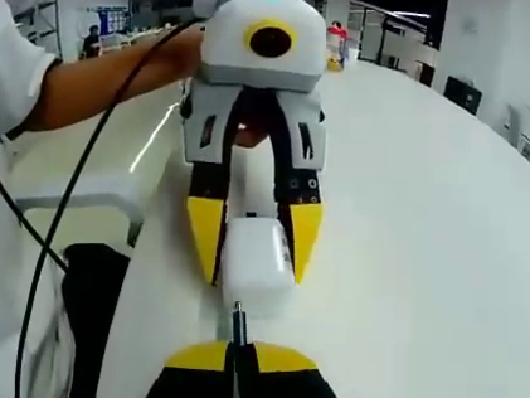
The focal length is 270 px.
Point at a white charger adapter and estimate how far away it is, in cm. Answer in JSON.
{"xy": [257, 276], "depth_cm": 13.4}
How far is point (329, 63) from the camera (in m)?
0.756
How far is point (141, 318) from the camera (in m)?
0.144
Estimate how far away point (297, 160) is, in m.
0.161
